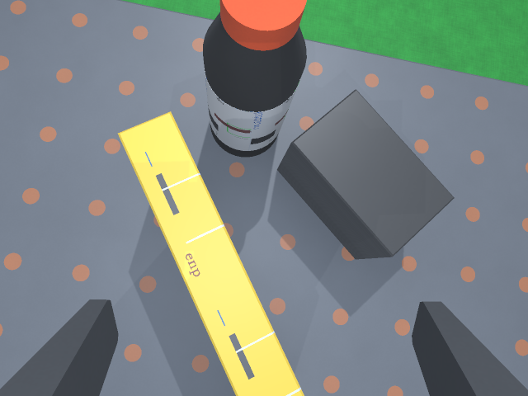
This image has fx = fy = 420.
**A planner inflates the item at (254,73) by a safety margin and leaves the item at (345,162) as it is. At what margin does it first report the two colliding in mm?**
14

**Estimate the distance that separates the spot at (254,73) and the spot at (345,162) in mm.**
72

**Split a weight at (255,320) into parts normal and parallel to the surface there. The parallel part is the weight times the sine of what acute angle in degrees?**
0

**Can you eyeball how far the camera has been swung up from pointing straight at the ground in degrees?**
11

